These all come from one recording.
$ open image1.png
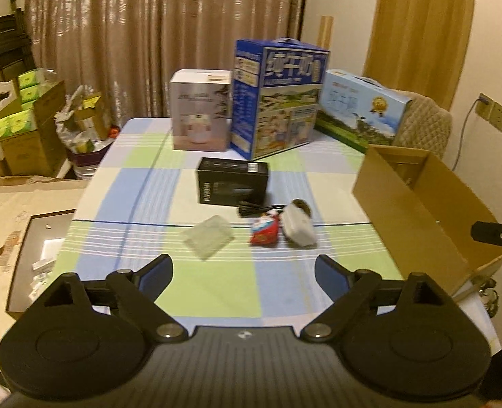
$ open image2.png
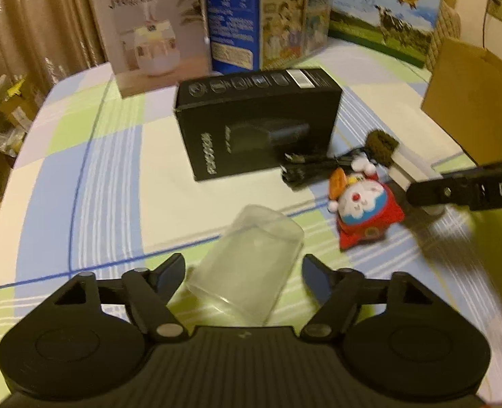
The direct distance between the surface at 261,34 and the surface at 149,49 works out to 14.4 centimetres.
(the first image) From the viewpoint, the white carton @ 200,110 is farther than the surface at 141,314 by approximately 47.4 centimetres.
